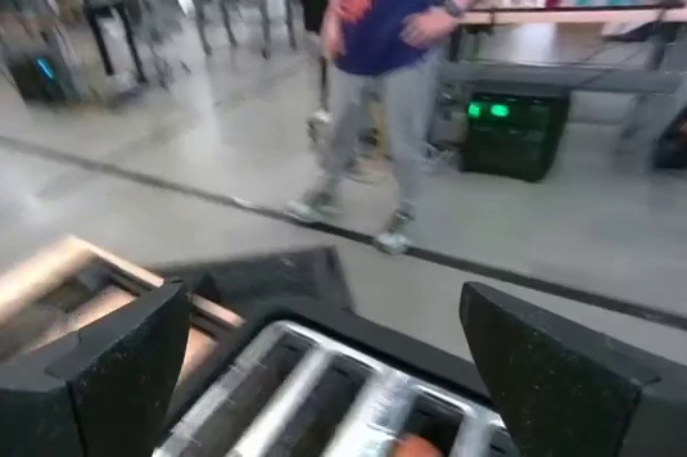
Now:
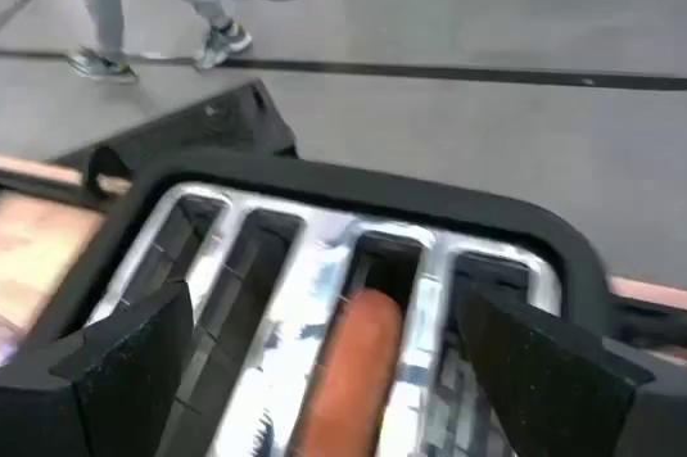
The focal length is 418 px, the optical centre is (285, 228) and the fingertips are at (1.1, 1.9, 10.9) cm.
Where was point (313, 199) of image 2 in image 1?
[385, 357]
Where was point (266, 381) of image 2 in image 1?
out of view
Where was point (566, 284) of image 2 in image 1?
out of view
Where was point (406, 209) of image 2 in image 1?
[456, 382]
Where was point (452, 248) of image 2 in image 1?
[488, 422]
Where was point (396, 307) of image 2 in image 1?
[441, 455]
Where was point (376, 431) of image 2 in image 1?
out of view
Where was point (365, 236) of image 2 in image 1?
[420, 395]
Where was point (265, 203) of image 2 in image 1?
[345, 350]
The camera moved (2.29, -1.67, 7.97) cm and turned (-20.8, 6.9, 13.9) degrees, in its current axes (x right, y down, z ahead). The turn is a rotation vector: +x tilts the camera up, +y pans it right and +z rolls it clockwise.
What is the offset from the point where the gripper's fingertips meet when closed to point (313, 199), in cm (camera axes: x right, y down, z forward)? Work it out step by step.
Same point in image 1: (385, 357)
Lens distortion: small
Without the rotation = (385, 357) rotated by (20.8, -6.9, -13.9) degrees = (339, 181)
Disparity in x = 339 - 313 = 26 px
Pixels from centre = 339 - 285 = 54 px
Depth = (focal length * move right - pixels from centre * move ahead) / disparity = (418 * 2.29 - 54 * 7.97) / 26 = (957.22 - 430.38) / 26 = 526.84 / 26 = 20.3 cm
Right of the camera = (x - centre x) * depth / focal length = (313 - 285) * 20.3 / 418 = 1.4 cm
Down from the camera = (y - centre y) * depth / focal length = (199 - 228) * 20.3 / 418 = -1.4 cm
Offset = (right, down, depth) - fingertips = (1.4, -1.4, 20.3) - (1.1, 1.9, 10.9) = (0.3, -3.3, 9.4) cm
Between the fingers? no
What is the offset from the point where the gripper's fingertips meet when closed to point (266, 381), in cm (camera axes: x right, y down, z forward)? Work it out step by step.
Same point in image 1: out of view, so can't triangulate
Depth by eye ≈ 16.9 cm
Right of the camera = (x - centre x) * depth / focal length = (266 - 285) * 16.9 / 418 = -0.8 cm
Down from the camera = (y - centre y) * depth / focal length = (381 - 228) * 16.9 / 418 = 6.2 cm
Offset = (right, down, depth) - fingertips = (-0.8, 6.2, 16.9) - (1.1, 1.9, 10.9) = (-1.9, 4.3, 6.0) cm
Between the fingers? no
